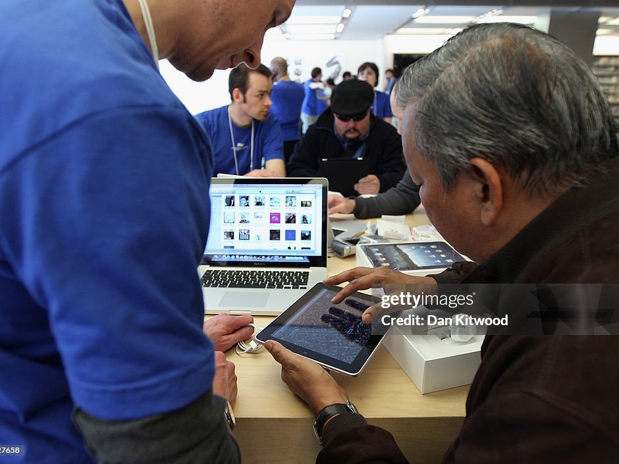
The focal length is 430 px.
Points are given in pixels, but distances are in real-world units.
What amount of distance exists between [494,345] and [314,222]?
865 mm

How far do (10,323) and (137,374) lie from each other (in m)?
0.18

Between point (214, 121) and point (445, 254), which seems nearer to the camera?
point (445, 254)

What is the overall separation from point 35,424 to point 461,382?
763 mm

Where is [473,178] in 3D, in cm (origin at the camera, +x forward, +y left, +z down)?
(62, -23, -8)

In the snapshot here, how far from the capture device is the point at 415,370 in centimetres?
90

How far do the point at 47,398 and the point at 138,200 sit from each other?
11.7 inches

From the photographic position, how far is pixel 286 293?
1.29 metres

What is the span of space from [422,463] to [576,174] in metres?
0.64

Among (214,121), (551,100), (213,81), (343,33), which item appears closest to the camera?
(551,100)

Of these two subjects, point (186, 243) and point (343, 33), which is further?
point (343, 33)

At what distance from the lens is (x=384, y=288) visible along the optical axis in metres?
1.10

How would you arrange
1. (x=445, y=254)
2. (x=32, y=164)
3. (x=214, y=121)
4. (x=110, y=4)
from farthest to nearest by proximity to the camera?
(x=214, y=121) → (x=445, y=254) → (x=110, y=4) → (x=32, y=164)

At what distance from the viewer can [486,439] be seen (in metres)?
0.55

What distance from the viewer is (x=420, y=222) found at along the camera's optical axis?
2081 mm

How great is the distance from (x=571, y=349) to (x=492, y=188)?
0.74 ft

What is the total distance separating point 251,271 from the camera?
1422 mm

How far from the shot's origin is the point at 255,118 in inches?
112

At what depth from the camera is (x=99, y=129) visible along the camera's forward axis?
36cm

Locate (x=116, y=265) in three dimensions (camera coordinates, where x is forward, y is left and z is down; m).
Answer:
(0.37, 0.16, 0.03)

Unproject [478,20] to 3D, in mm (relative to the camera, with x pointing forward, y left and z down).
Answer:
(8335, -3251, -4069)

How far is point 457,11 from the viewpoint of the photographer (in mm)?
7391

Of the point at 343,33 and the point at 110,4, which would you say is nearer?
the point at 110,4
